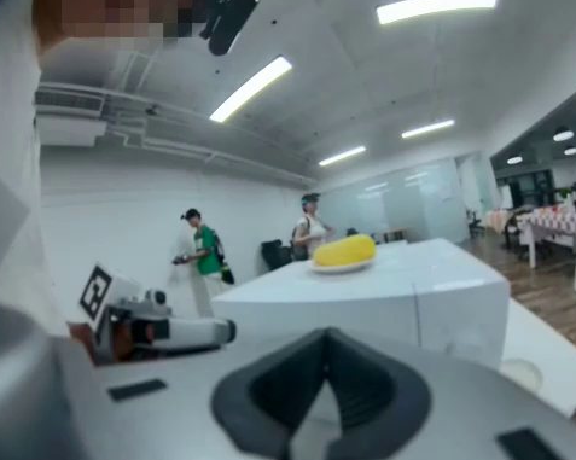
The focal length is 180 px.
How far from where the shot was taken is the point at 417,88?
283.3 centimetres

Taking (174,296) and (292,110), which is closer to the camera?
(174,296)

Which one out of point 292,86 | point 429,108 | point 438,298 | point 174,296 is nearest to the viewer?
point 438,298

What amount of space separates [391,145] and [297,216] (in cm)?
350.4

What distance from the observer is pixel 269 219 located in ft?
15.11

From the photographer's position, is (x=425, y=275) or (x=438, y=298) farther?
(x=425, y=275)

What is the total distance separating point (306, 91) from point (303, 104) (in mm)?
367

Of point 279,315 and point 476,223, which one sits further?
point 476,223

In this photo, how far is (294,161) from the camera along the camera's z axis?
554.6 cm

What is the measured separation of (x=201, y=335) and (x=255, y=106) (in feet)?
13.65

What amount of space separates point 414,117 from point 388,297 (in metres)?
5.78

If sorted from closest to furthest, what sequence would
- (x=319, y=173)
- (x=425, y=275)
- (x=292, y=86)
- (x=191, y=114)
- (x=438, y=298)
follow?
(x=438, y=298), (x=425, y=275), (x=191, y=114), (x=292, y=86), (x=319, y=173)

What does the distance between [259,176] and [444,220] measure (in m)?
5.05

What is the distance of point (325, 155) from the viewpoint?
18.005ft

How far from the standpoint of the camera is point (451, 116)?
3.28 metres

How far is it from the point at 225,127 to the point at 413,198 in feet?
16.31

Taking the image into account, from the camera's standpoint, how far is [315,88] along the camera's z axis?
3.04m

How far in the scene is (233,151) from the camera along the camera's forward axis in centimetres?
375.5

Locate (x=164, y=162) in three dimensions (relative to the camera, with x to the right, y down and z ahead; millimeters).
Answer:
(-2155, -1164, 2902)

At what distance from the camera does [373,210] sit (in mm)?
4927

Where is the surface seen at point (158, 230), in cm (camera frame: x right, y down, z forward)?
(-201.4, -2.1, 265.1)

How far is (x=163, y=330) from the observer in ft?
0.47

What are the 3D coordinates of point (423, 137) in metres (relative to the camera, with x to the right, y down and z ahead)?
(3.612, -2.696, 3.905)
